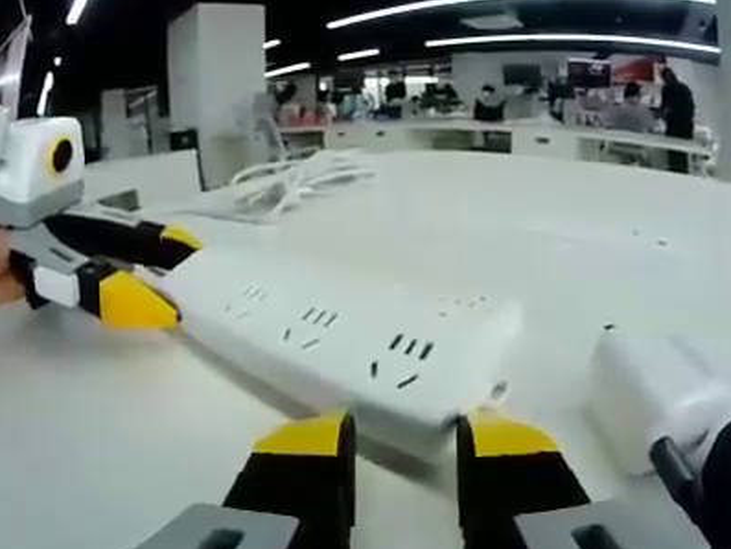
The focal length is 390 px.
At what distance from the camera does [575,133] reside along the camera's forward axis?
1.874 meters

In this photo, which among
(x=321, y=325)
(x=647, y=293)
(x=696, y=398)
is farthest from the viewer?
(x=647, y=293)

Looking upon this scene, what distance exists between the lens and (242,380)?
17.5 cm

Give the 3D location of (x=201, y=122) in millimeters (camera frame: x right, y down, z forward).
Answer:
(-1941, -1713, 3995)

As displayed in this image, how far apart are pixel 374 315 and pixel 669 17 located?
5319 millimetres

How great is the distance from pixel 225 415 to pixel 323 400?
0.049m

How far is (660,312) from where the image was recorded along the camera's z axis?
18.3 centimetres

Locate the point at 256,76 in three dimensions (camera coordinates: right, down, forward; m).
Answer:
(-1.396, -2.400, 4.233)

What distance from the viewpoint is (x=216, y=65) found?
390.9 centimetres

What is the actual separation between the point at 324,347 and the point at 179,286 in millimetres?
113

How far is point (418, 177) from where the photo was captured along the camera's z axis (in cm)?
61.5

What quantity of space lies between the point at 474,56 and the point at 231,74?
3150 millimetres

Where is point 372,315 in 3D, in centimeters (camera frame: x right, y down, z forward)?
(0.3, 1.7, 16.3)

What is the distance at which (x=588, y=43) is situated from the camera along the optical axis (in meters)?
3.705

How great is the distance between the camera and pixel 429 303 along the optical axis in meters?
0.164

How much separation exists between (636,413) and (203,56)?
16.137ft

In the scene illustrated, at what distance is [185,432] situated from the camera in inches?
5.65

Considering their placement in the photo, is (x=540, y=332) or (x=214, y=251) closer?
(x=540, y=332)

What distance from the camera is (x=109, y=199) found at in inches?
66.18

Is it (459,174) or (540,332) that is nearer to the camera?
(540,332)

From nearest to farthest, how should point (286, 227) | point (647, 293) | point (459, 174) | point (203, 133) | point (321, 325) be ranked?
point (321, 325)
point (647, 293)
point (286, 227)
point (459, 174)
point (203, 133)

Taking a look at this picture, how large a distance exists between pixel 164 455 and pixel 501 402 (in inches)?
5.44

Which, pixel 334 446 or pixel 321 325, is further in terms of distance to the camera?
pixel 321 325
